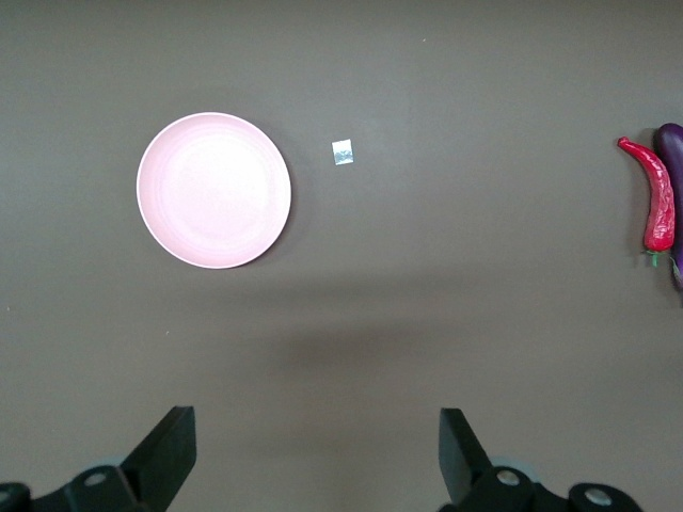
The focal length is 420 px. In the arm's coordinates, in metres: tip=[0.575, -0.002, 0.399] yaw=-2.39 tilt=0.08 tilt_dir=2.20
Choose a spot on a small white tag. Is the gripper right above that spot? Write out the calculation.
Small white tag: pixel (343, 149)
Where the gripper would land: (340, 256)
Offset right in the picture ≈ 0.007 m
Offset up in the picture ≈ 0.142 m
Picture right, in the arm's axes = (cos(yaw), sin(yaw)) = (cos(-2.39), sin(-2.39)) = (-0.731, -0.683)
Picture up, in the arm's axes = (-sin(yaw), cos(yaw)) = (0.683, -0.731)
Move = offset right × picture right + offset up × picture up = 0.007 × (-0.731, -0.683) + 0.142 × (0.683, -0.731) = (0.092, -0.109) m
Goal = tip + move = (0.575, -0.002) + (0.092, -0.109) = (0.667, -0.111) m
Length of the move = √(0.092² + (-0.109)²) = 0.143 m
Lined up (within 0.02 m)? 0.143 ≥ 0.02, so no
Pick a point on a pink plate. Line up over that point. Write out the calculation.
Pink plate: pixel (215, 187)
Where the gripper would land: (340, 256)
Offset right in the picture ≈ -0.164 m
Offset up in the picture ≈ 0.097 m
Picture right, in the arm's axes = (cos(yaw), sin(yaw)) = (cos(-2.39), sin(-2.39)) = (-0.731, -0.683)
Picture up, in the arm's axes = (-sin(yaw), cos(yaw)) = (0.683, -0.731)
Move = offset right × picture right + offset up × picture up = -0.164 × (-0.731, -0.683) + 0.097 × (0.683, -0.731) = (0.186, 0.041) m
Goal = tip + move = (0.575, -0.002) + (0.186, 0.041) = (0.761, 0.039) m
Length of the move = √(0.186² + 0.041²) = 0.190 m
Lined up to begin with (within 0.02 m)? 0.190 ≥ 0.02, so no
